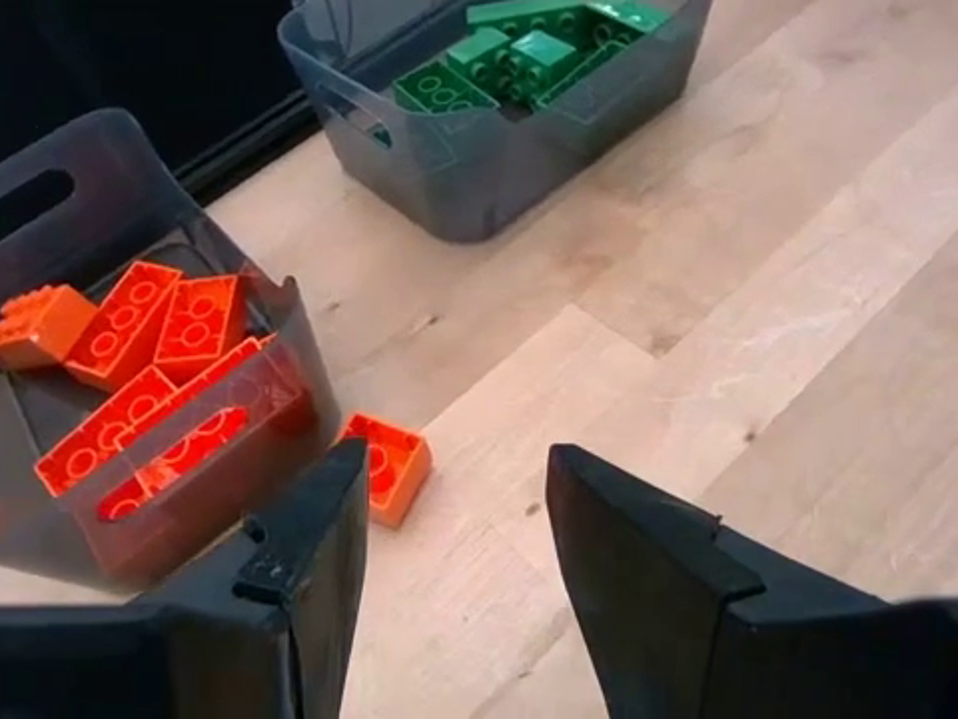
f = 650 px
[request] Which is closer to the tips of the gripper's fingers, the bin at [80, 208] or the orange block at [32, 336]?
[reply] orange block
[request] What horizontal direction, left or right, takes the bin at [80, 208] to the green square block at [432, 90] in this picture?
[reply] right
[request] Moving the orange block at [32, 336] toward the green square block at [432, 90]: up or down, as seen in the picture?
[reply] up
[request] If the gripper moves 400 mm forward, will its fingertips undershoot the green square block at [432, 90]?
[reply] no
